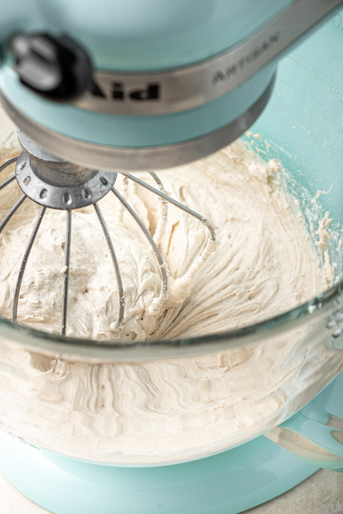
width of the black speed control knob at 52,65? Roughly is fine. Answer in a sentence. The real width of the black speed control knob at 52,65 is roughly 4 cm.
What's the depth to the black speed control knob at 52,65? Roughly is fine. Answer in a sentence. Seen from the camera, the black speed control knob at 52,65 lies at a depth of 31 cm.
